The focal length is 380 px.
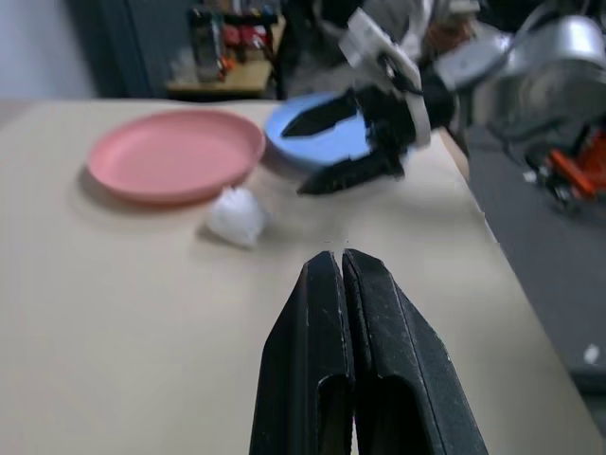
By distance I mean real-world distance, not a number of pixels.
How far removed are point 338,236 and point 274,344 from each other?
276 mm

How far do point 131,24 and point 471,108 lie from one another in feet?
3.239

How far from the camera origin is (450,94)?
305mm

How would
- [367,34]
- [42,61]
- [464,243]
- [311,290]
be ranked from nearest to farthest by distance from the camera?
[311,290] → [367,34] → [464,243] → [42,61]

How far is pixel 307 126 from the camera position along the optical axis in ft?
1.148

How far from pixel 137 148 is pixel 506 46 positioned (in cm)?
39.5

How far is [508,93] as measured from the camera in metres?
0.302

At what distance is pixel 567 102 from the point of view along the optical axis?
0.298 m

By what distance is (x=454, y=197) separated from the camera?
0.395 metres

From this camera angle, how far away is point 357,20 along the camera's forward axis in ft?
0.878

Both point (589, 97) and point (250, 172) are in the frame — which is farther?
point (250, 172)

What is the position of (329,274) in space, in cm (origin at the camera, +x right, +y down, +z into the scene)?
(0.6, 1.0, 7.9)

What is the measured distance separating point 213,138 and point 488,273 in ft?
1.124

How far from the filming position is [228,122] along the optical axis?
47.8 cm

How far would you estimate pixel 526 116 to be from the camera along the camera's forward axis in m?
0.313

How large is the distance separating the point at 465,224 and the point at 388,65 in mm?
172

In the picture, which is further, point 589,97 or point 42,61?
point 42,61

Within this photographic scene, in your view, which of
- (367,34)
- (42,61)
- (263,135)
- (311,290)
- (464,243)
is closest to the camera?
(311,290)

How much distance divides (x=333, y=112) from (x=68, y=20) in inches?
35.34

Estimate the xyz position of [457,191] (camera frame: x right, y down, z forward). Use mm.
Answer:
(169, -41, 404)

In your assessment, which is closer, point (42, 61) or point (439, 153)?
point (439, 153)

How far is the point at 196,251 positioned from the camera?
322mm

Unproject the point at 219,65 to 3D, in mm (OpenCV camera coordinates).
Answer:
(-271, -535, 1212)
